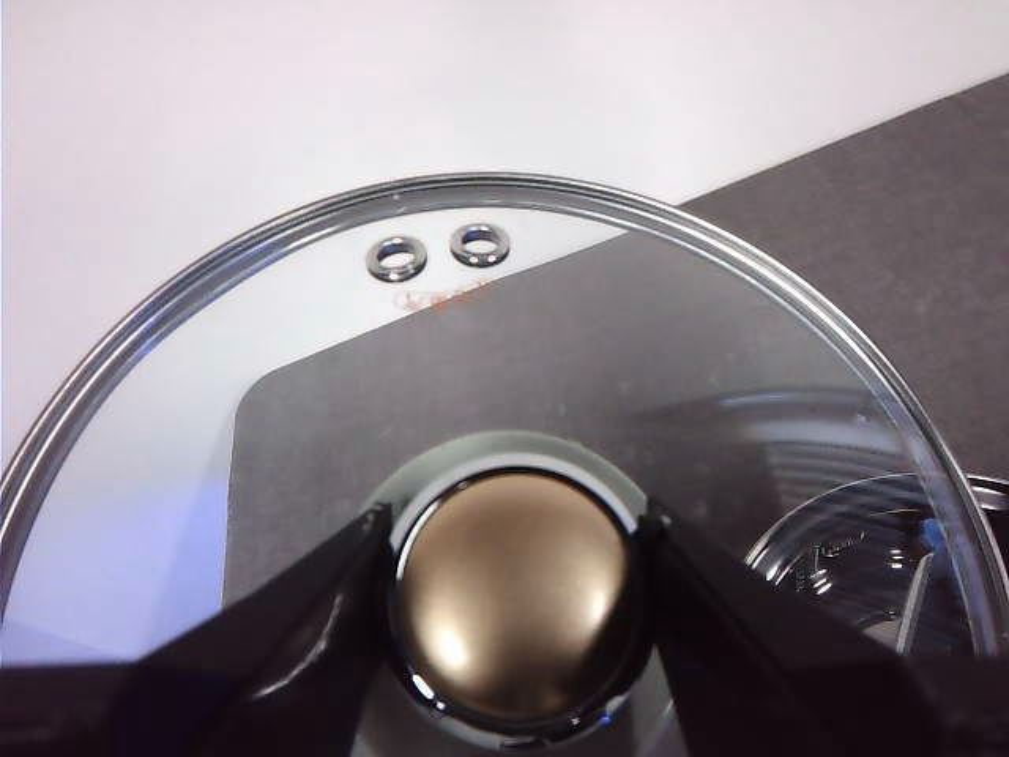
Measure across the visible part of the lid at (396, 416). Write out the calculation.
Real span ~ 20.1 cm
Edge pixels: (39, 420), (923, 411)
Apparent span = sqrt((923 - 39)**2 + (420 - 411)**2) = 884 px
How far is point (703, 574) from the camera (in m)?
0.099
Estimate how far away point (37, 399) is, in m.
0.670
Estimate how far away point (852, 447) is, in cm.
19.0
